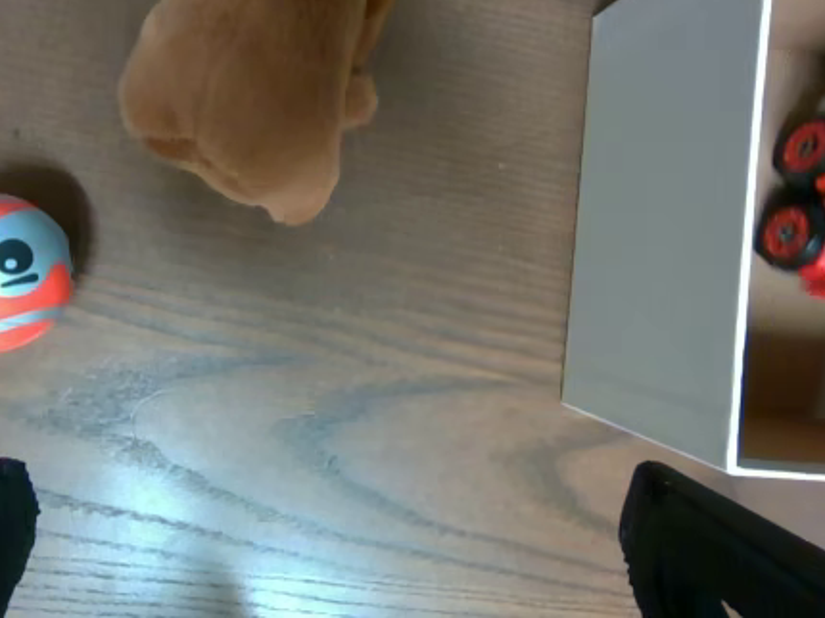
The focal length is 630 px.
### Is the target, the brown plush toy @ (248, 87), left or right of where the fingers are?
Left!

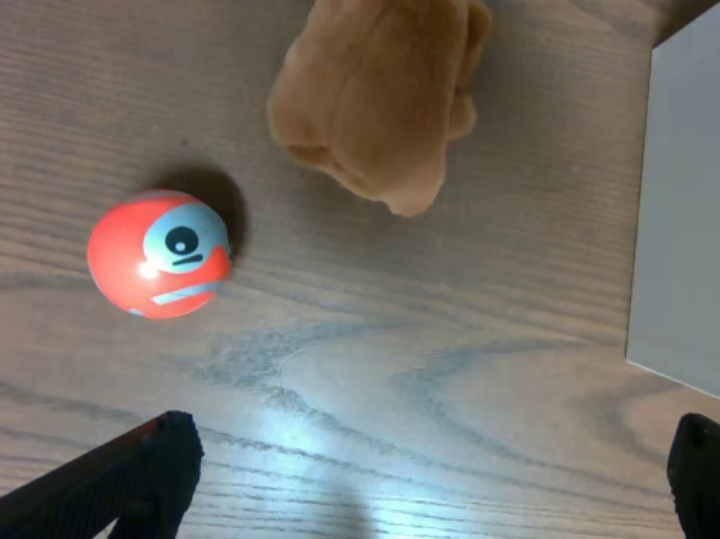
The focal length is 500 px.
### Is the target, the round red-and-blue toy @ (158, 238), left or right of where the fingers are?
Left!

